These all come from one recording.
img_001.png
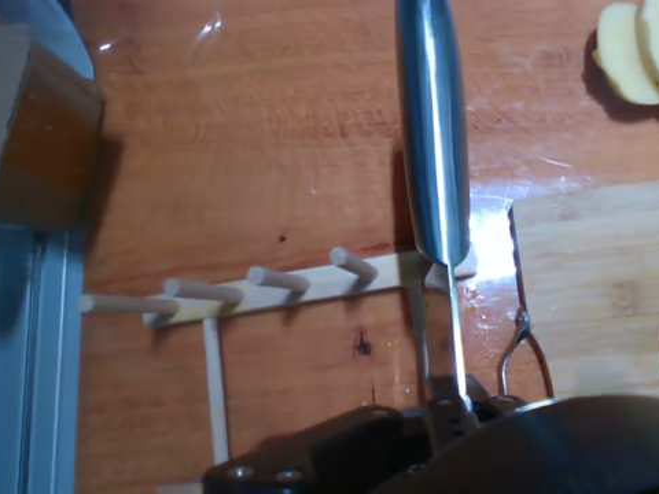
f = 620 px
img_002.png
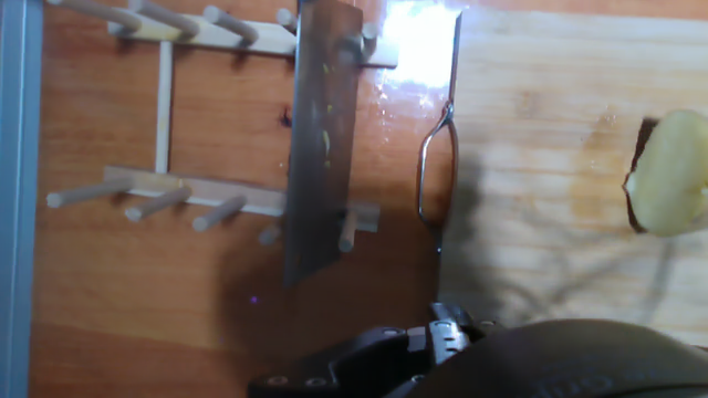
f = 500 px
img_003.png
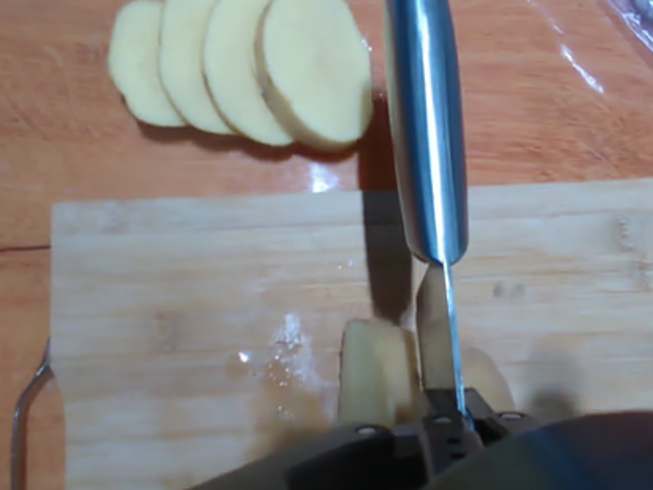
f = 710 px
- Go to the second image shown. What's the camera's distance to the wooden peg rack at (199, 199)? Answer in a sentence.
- The camera is separated from the wooden peg rack at (199, 199) by 0.392 m.
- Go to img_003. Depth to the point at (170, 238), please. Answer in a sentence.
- In camera coordinates, the point at (170, 238) has a depth of 0.343 m.
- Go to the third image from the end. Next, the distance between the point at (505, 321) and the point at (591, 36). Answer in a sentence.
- The distance from the point at (505, 321) to the point at (591, 36) is 0.184 m.
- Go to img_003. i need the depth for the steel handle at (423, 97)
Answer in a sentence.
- The steel handle at (423, 97) sits 0.181 m from the camera.
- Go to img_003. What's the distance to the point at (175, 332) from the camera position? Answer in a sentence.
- From the lens, the point at (175, 332) is about 0.338 m away.
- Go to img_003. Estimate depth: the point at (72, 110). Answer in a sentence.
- The estimated depth of the point at (72, 110) from the camera is 0.368 m.
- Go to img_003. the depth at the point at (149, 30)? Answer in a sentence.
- The point at (149, 30) lies at roughly 0.346 m from the camera.
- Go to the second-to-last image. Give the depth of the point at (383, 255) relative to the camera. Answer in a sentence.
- Relative to the camera, the point at (383, 255) sits at a depth of 0.403 m.
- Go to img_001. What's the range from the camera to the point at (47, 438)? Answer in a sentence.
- From the lens, the point at (47, 438) is about 0.421 m away.
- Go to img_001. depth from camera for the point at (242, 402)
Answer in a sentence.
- Along the camera's viewing axis, the point at (242, 402) is 0.395 m out.
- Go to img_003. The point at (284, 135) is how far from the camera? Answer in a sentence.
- From the lens, the point at (284, 135) is about 0.345 m away.
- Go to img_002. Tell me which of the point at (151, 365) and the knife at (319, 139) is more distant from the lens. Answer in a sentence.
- Out of the point at (151, 365) and the knife at (319, 139), the one further from the camera is the point at (151, 365).
